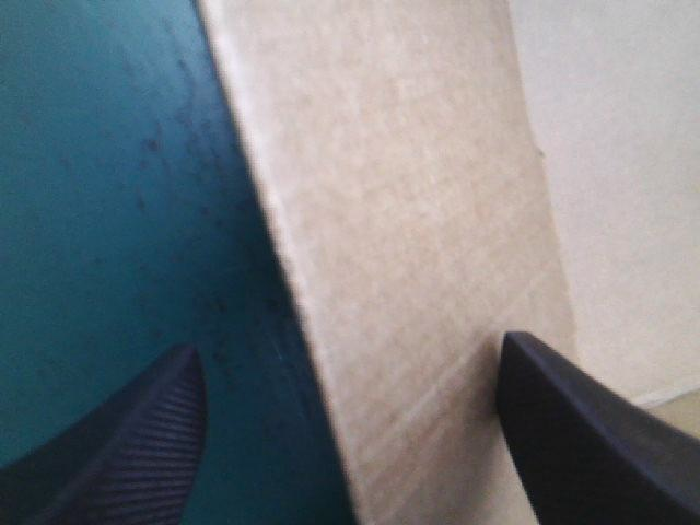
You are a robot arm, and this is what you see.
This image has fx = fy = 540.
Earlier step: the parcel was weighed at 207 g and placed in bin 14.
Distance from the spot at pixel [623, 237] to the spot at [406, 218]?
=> 11.5cm
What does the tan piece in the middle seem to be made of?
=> It seems to be made of cardboard or thick paper.
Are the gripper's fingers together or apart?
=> Apart
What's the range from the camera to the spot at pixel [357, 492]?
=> 8.3cm
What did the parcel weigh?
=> The parcel weighed 207 g.
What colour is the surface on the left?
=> Dark teal
